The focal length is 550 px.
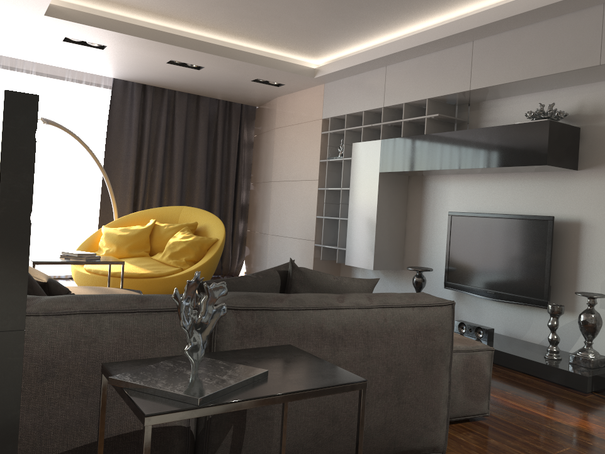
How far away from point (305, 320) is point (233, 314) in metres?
0.27

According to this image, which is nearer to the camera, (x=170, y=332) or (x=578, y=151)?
(x=170, y=332)

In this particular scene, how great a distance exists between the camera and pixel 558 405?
306cm

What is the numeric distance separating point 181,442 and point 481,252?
3.22 m

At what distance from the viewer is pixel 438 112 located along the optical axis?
4861 millimetres

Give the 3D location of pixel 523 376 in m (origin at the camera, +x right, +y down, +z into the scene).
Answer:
(1.50, 1.02, 3.64)

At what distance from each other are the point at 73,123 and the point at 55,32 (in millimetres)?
2133

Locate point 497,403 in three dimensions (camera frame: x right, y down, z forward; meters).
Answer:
(1.11, 1.01, 3.08)

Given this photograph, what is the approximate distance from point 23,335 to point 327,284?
4.16 feet

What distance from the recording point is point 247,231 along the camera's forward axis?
329 inches

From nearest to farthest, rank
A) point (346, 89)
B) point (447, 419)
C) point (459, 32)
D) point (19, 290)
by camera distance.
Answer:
point (19, 290) < point (447, 419) < point (459, 32) < point (346, 89)

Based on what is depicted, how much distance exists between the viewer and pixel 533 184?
4227mm

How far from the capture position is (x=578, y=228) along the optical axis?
3874mm

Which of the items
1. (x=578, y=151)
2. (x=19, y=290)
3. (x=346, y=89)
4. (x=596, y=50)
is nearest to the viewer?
(x=19, y=290)

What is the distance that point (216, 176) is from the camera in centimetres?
799

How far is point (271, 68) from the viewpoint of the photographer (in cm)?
584

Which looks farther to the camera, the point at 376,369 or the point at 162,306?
the point at 376,369

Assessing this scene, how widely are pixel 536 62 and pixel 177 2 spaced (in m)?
2.92

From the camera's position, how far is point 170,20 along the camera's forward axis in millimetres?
5194

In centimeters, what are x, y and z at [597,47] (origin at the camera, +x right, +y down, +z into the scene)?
(192, -117, 339)

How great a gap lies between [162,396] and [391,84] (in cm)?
443

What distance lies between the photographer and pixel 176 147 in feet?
25.0

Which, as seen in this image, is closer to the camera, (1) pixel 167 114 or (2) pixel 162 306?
(2) pixel 162 306
